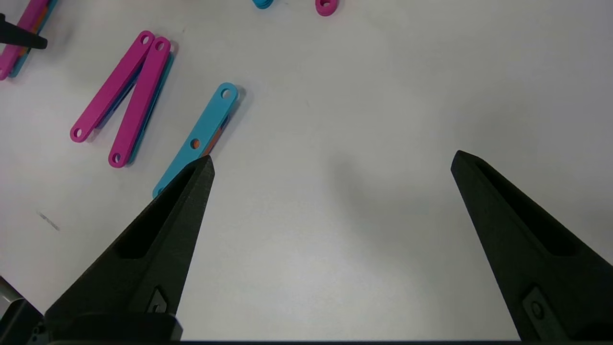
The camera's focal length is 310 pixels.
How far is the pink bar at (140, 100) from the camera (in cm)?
28.8
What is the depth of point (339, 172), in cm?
24.0
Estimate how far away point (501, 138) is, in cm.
21.5
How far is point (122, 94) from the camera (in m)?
0.304
